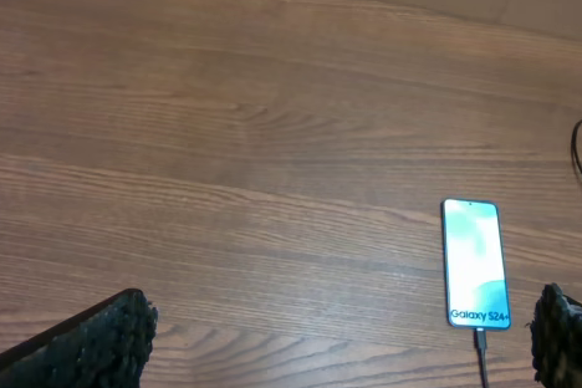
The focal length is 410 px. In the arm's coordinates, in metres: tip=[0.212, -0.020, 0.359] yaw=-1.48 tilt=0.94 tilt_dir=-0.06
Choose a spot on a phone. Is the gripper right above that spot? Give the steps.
Phone: pixel (478, 300)
Where the gripper would land: (276, 359)
Offset right in the picture ≈ 0.230 m
Offset up in the picture ≈ 0.064 m
Picture right, in the arm's axes = (cos(yaw), sin(yaw)) = (cos(-1.48), sin(-1.48)) = (0.091, -0.996)
Picture up, in the arm's axes = (-sin(yaw), cos(yaw)) = (0.996, 0.091)
Move = offset right * picture right + offset up * picture up = 0.230 * (0.091, -0.996) + 0.064 * (0.996, 0.091) = (0.085, -0.223) m
Goal = tip + move = (0.212, -0.020) + (0.085, -0.223) = (0.297, -0.243) m
Distance to move = sqrt(0.085^2 + (-0.223)^2) = 0.239 m
Lined up (within 0.02 m)? 0.239 >= 0.02, so no
